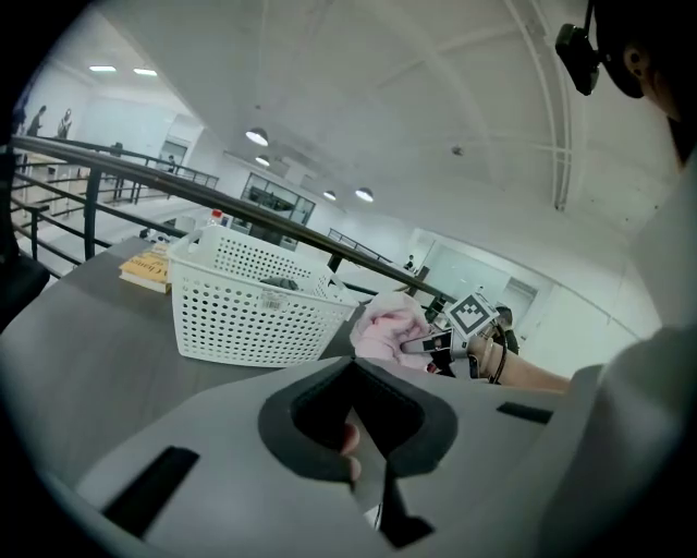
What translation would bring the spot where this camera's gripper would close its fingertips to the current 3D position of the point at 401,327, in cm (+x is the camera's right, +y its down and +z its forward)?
(9.7, 5.2, 22.0)

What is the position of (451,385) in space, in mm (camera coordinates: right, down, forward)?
(49, 53, 65)

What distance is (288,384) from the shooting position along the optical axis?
0.225 feet

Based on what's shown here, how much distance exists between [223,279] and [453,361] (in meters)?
0.411

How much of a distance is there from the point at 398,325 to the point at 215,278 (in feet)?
1.104

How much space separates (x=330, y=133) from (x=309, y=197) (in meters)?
2.836

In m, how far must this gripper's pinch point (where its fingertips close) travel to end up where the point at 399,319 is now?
0.251

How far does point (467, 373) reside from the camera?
0.235m

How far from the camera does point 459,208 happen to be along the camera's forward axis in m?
3.384

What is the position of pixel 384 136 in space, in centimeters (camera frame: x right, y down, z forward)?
(73.4, -306.5, 291.1)

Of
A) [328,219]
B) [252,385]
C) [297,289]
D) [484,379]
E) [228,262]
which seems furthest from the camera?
[328,219]

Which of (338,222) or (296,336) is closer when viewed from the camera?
(296,336)

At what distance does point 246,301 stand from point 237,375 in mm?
177

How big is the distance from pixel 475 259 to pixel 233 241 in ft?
17.976

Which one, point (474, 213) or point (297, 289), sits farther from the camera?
point (474, 213)

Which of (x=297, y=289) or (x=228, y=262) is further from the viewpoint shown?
(x=297, y=289)

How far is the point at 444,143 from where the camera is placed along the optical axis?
2.342 m

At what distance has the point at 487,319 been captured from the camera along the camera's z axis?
224 millimetres

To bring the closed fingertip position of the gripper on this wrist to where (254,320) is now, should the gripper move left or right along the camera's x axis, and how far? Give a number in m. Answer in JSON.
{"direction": "left", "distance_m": 0.175}

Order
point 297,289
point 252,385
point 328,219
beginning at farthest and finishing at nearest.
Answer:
point 328,219 → point 297,289 → point 252,385

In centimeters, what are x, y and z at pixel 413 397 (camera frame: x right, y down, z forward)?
(2.7, 5.2, 5.9)

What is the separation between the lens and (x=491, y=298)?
12.161 feet

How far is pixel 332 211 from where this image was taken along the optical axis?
6.122 metres

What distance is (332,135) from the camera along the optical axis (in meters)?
3.426

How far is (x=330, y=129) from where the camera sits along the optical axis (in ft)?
10.517

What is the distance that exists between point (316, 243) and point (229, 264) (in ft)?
1.661

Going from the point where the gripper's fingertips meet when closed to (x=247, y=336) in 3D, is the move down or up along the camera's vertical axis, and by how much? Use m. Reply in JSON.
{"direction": "down", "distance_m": 0.054}
